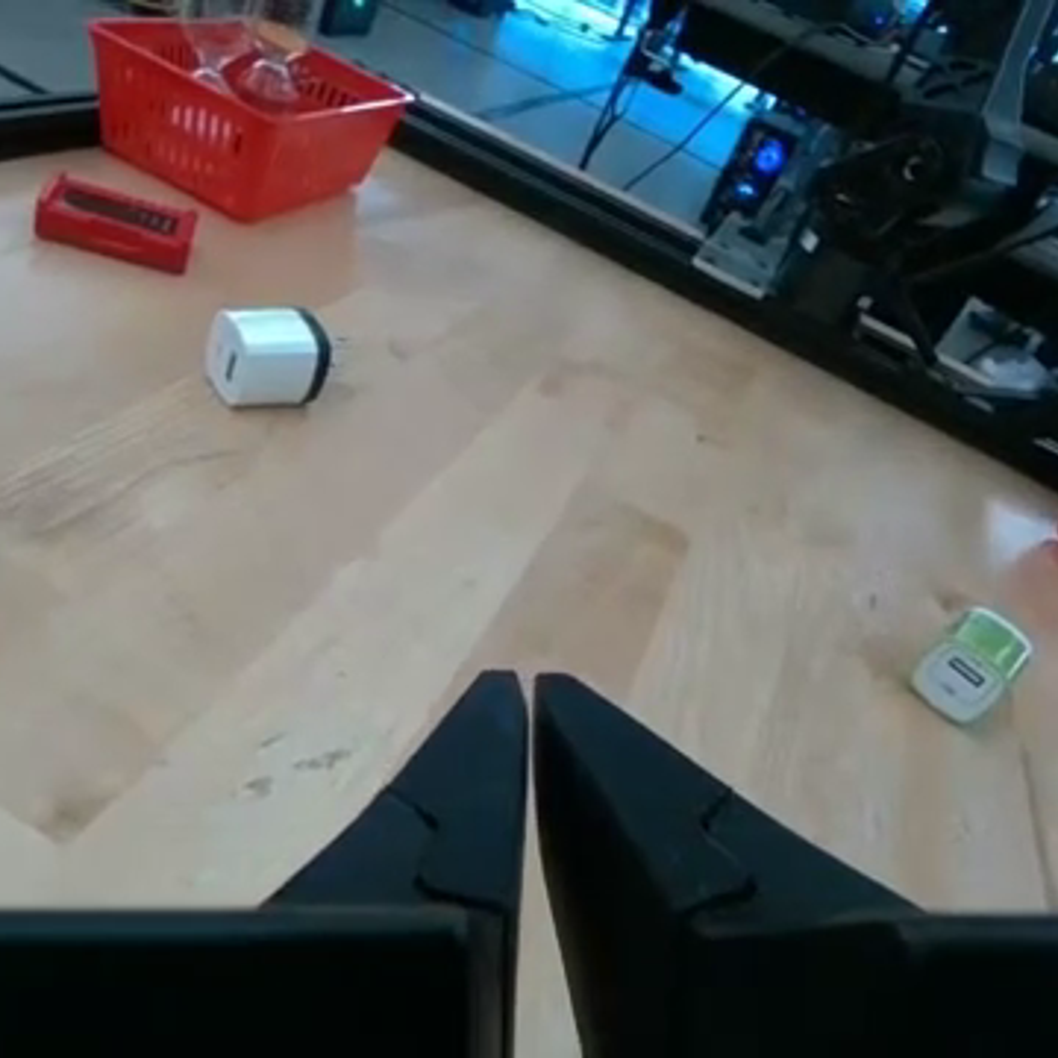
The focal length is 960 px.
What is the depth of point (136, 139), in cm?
46.0
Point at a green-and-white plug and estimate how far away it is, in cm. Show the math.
Location: (974, 659)
Edge pixels: (937, 709), (1010, 620)
Size in pixels = sqrt((1010 - 937)**2 + (709 - 620)**2) = 115 px
Real size ~ 4.2 cm
Distance = focal length * real size / size in pixels = 960 * 4.2 / 115 = 35.1 cm
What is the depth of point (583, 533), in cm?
35.3
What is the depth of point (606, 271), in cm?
60.0
